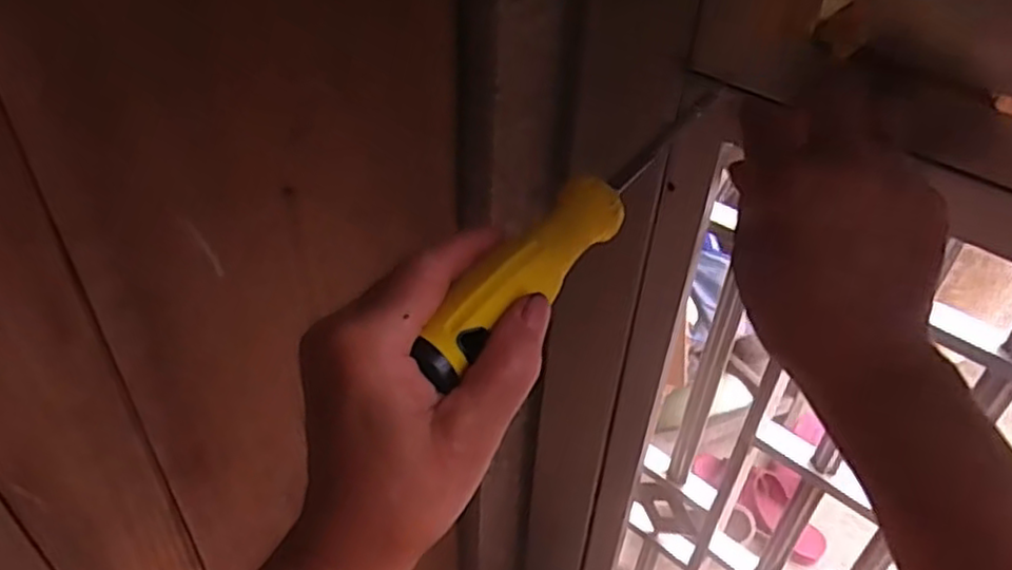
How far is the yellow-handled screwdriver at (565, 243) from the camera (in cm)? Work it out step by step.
Edge pixels: (412, 357), (721, 89)
Actual size across the view ≈ 16.1 cm
Size in the image = √((721 − 412)² + (357 − 89)²) = 409 px
Focal length ≈ 730 px
Depth = focal length × actual size / size in the image = 730 × 16.1 / 409 = 28.7 cm
